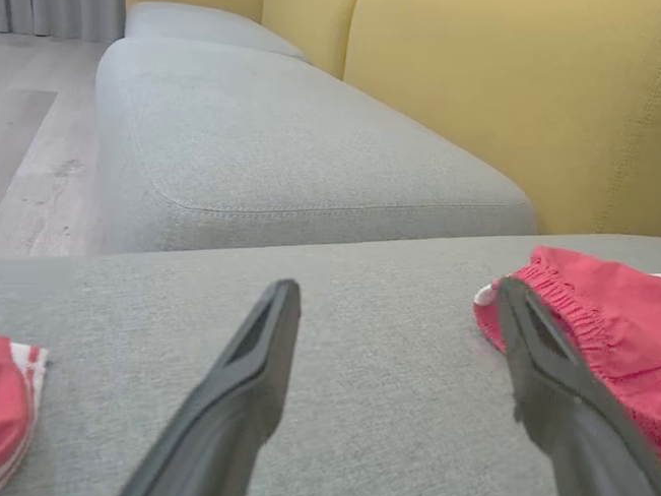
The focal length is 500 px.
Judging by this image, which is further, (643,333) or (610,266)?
(610,266)

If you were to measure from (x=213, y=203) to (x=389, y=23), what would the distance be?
962mm

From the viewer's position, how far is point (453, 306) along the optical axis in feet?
1.04

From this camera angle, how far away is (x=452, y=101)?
3.313 ft

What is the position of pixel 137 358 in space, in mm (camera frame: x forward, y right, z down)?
(244, -89, 52)

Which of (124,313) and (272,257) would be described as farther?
(272,257)

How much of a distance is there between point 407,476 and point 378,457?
0.01m

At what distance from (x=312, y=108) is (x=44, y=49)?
2.51 meters

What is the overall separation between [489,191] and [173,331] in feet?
1.79

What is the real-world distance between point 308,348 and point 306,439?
6.2 centimetres

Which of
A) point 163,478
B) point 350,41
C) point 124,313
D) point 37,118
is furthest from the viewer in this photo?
point 37,118

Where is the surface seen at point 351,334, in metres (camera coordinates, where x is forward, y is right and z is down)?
(0.277, 0.012, 0.048)

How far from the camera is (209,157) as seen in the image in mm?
595

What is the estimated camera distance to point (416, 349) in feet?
0.88

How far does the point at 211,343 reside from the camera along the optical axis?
0.26m

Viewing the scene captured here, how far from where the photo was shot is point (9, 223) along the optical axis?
1098 millimetres

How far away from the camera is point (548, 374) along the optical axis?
0.257ft

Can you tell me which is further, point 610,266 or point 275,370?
point 610,266

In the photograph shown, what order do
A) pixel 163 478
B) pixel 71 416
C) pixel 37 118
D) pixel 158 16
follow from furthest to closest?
1. pixel 158 16
2. pixel 37 118
3. pixel 71 416
4. pixel 163 478

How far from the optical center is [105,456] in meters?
0.19

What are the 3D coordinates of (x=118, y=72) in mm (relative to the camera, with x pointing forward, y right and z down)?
(1031, -413, -344)

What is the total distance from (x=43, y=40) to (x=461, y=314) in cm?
331.4

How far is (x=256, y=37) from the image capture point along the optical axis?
1837 mm
